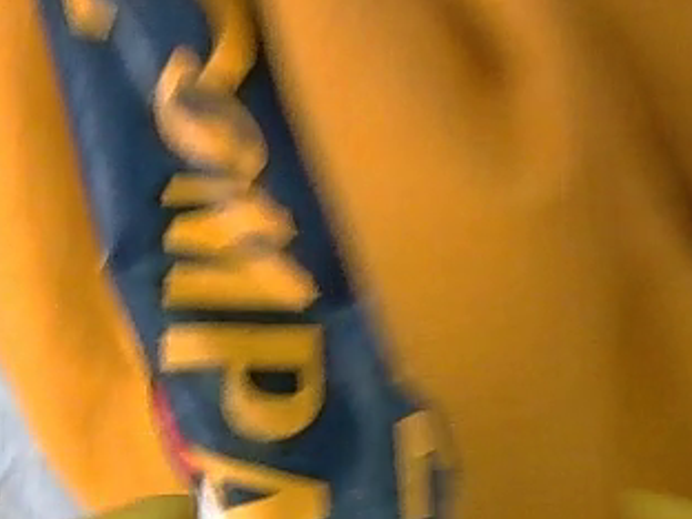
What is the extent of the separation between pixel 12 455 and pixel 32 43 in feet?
0.478

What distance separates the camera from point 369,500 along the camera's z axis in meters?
0.118

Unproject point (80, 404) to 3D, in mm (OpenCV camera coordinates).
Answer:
(-57, 31, 192)

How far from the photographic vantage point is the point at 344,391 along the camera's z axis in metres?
0.118

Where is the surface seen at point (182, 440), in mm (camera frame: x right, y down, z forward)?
(-23, 25, 125)

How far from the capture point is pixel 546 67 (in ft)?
0.373

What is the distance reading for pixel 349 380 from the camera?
0.118 metres

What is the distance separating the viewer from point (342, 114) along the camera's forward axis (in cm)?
10.8

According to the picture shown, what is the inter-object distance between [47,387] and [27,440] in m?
0.083

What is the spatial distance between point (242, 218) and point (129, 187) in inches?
0.75

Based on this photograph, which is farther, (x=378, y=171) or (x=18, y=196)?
(x=18, y=196)

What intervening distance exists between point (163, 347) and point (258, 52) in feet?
0.144

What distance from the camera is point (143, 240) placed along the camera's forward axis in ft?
0.410

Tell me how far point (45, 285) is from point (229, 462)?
0.085 meters

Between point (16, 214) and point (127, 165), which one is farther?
point (16, 214)

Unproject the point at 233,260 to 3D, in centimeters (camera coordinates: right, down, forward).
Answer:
(-1.5, 0.0, 12.0)

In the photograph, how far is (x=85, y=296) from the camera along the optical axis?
18.8cm

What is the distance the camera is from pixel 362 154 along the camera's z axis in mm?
108

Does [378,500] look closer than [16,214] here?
Yes

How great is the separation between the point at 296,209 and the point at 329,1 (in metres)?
0.027

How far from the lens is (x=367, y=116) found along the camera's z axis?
0.354 ft
